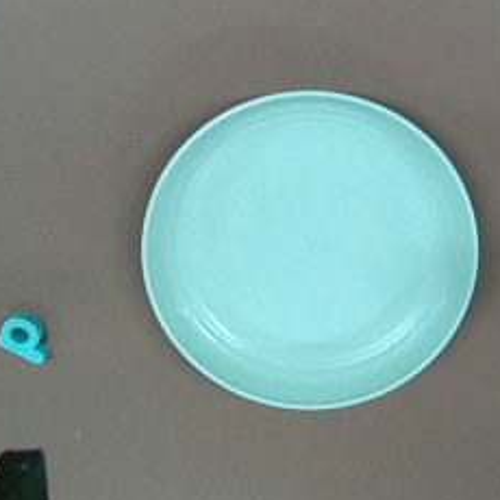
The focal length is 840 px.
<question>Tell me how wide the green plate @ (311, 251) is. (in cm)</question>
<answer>19.9 centimeters.</answer>
